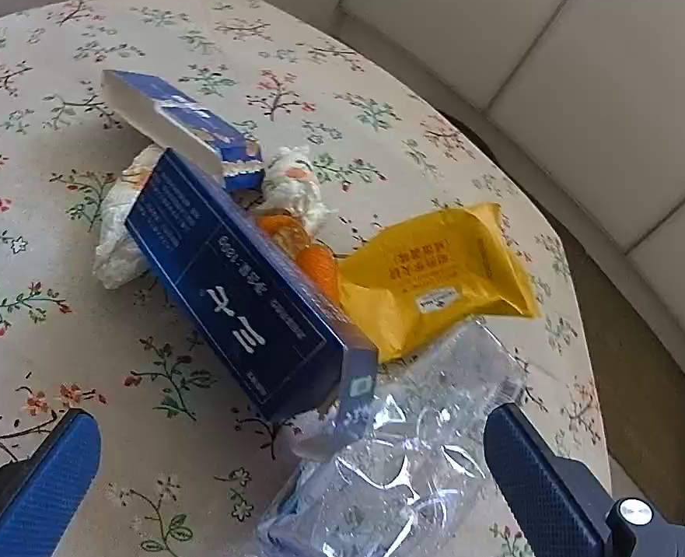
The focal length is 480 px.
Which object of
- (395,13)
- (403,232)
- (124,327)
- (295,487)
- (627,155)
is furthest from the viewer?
(395,13)

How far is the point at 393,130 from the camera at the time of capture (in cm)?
36.4

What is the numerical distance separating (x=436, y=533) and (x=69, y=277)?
204 mm

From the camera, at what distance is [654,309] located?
2.876 feet

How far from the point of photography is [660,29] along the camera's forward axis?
60.1cm

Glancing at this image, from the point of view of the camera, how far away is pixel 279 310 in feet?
0.522

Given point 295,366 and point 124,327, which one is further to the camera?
point 124,327

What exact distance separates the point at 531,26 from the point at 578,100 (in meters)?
0.161

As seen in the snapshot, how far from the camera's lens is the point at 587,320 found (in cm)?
81.6

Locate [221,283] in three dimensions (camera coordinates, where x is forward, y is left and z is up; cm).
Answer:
(16.8, 4.3, -0.2)

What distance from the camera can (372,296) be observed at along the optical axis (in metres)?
0.263

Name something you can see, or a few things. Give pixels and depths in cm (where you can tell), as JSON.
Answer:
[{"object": "dark blue box", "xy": [240, 303], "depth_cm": 16.4}, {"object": "flat blue-and-white box", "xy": [178, 124], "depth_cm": 22.7}, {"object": "crushed clear plastic bottle", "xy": [372, 498]}, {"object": "yellow snack bag", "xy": [442, 280], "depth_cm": 27.1}]

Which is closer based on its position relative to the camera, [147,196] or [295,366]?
[295,366]

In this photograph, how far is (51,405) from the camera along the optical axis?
0.170 m

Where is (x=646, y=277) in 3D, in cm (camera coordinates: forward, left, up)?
(84.7, -63.1, 0.3)

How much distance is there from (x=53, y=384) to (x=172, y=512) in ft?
0.245

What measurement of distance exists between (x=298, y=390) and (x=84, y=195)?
16.9 centimetres

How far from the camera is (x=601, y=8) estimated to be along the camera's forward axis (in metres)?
0.648
